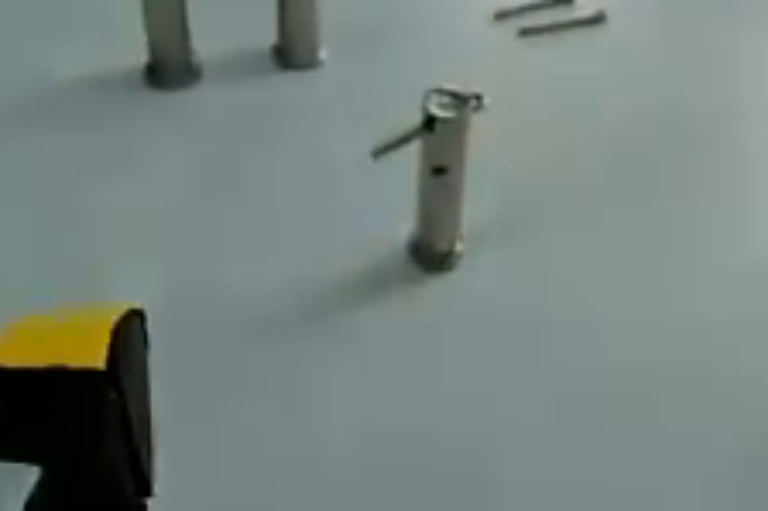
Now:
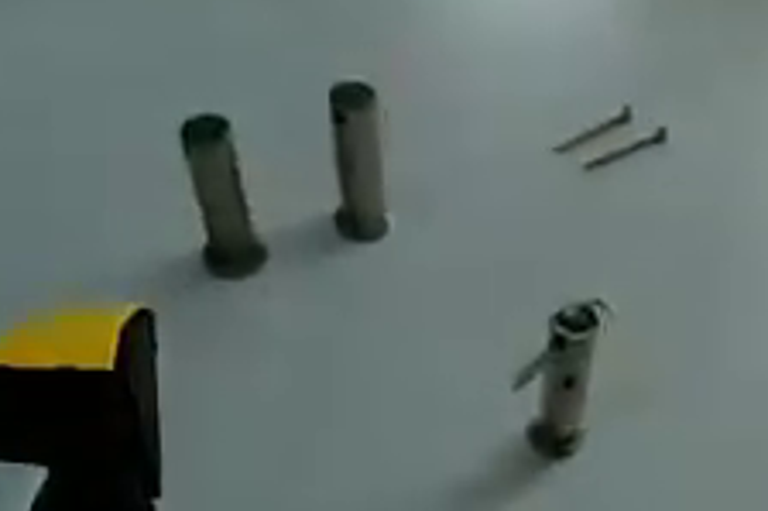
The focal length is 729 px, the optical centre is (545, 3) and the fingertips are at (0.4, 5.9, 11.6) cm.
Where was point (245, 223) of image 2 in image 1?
[185, 41]
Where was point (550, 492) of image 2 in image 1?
[428, 294]
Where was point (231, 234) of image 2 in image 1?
[170, 50]
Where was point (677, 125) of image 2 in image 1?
[618, 10]
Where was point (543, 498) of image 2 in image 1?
[421, 298]
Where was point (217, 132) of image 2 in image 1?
out of view
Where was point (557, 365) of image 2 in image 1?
[427, 150]
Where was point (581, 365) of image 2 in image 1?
[453, 153]
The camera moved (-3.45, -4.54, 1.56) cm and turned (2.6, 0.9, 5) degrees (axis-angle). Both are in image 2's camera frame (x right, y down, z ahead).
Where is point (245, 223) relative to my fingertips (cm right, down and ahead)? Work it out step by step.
In image 1: (185, 41)
Lens distortion: too large to triangulate
Depth by eye ≈ 25.3 cm
Right of the camera ≈ -11.5 cm
Down from the camera ≈ 8.4 cm
From the fingertips = (right, down, depth) − fingertips = (-11.5, 8.4, 25.3) − (0.4, 5.9, 11.6) = (-11.9, 2.5, 13.7) cm
Is that point where the fingertips would close? no
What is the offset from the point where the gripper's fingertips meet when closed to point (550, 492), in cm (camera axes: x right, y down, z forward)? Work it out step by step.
In image 1: (428, 294)
Lens distortion: too large to triangulate
Depth by eye ≈ 18.7 cm
Right of the camera ≈ 0.1 cm
Down from the camera ≈ 15.0 cm
From the fingertips = (right, down, depth) − fingertips = (0.1, 15.0, 18.7) − (0.4, 5.9, 11.6) = (-0.3, 9.1, 7.1) cm
Is that point where the fingertips would close? no
